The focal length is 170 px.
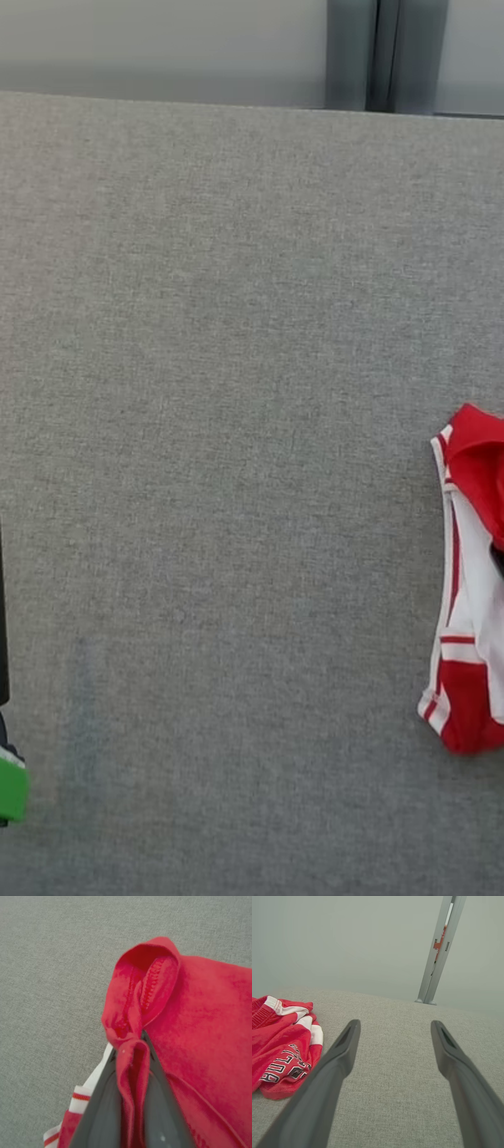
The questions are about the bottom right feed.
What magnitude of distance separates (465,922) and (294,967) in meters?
0.71

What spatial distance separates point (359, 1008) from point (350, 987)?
417mm

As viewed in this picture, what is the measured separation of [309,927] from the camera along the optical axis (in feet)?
2.12

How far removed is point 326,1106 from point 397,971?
2.289 ft

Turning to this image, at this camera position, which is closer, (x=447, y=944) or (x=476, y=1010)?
(x=447, y=944)

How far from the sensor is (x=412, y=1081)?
0.23 metres

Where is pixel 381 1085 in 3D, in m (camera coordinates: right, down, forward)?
(0.004, 0.081, 0.221)

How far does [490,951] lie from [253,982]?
1.02 m

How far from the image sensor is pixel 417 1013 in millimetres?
391

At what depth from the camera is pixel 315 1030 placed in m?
0.27

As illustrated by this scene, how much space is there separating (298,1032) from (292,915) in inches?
23.32

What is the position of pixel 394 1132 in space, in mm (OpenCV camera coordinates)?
(17, 116, 180)

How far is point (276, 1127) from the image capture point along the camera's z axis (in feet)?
0.18

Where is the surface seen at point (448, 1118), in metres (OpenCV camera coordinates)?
(0.081, 0.112, 0.193)

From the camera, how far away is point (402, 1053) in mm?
269

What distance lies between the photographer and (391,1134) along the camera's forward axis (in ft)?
0.58

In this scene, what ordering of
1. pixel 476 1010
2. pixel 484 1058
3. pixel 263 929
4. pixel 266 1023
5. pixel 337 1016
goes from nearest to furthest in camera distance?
pixel 266 1023 → pixel 484 1058 → pixel 337 1016 → pixel 263 929 → pixel 476 1010

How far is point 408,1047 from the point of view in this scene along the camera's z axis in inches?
11.12

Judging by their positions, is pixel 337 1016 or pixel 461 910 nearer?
pixel 337 1016

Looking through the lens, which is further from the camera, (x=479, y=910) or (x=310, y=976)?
(x=310, y=976)

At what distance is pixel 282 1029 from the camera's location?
0.24 metres

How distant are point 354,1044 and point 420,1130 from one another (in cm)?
15.2

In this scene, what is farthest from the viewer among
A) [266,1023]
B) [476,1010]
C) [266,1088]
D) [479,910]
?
[476,1010]
